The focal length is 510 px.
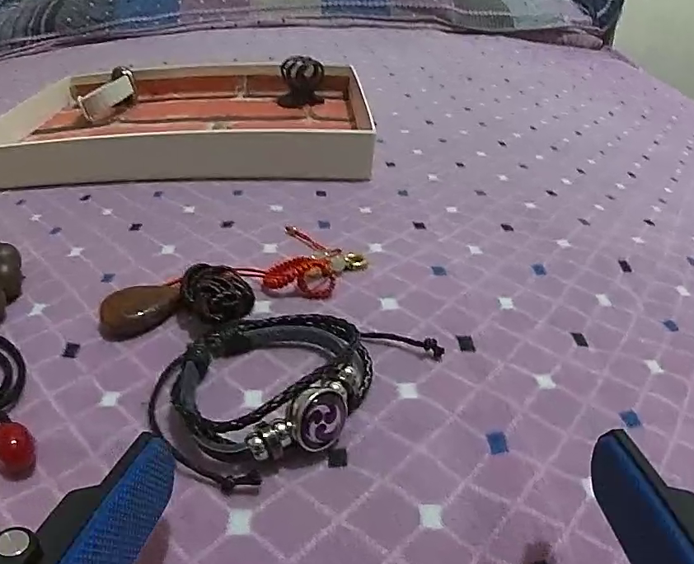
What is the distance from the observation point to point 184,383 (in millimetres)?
161

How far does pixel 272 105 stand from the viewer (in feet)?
1.592

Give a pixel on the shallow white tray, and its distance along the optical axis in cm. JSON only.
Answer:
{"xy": [162, 157], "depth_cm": 32.0}

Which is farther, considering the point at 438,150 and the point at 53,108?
the point at 53,108

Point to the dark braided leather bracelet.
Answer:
(278, 401)

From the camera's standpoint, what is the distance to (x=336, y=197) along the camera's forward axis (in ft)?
1.039

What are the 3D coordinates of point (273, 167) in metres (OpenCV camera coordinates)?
(-0.049, -0.076, 0.331)

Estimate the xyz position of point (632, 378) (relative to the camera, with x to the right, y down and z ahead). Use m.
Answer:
(0.113, 0.038, 0.177)

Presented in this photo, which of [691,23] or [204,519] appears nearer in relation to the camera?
[204,519]

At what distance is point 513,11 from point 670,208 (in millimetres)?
1061

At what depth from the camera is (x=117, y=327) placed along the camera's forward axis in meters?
0.190

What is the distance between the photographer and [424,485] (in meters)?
0.141

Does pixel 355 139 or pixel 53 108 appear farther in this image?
pixel 53 108

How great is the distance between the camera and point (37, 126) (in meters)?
0.434

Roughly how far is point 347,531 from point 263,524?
2.3 cm

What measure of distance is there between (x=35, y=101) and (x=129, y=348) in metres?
0.393

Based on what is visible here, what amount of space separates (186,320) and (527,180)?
264 millimetres

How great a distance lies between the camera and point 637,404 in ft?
0.542

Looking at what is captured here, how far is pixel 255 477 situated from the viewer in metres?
0.135
